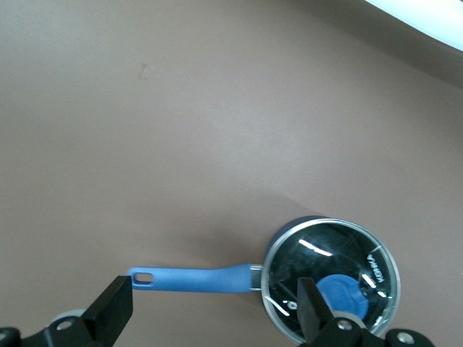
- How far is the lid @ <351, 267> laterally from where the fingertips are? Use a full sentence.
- Measured left/right from the fingertips, the lid @ <351, 267> sits 0.159 m to the right.
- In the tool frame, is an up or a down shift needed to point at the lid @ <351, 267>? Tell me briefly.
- The gripper should go down.
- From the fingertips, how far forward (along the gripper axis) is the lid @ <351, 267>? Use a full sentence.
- Depth-wise, along the approach, the lid @ <351, 267> lies in front of the fingers by 0.186 m.
